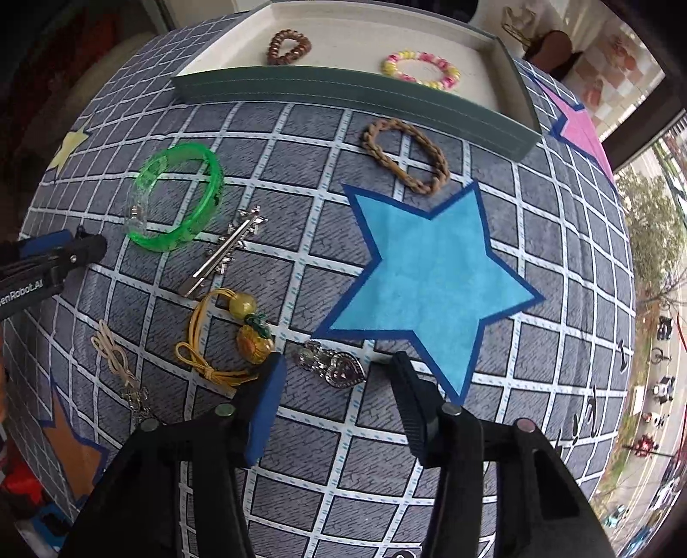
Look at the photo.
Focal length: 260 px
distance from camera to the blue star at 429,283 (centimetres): 13.3
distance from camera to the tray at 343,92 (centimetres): 14.1
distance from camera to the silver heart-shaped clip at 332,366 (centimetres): 12.5
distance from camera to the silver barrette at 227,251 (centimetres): 13.1
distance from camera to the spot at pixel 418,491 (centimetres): 11.2
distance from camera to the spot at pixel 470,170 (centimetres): 14.6
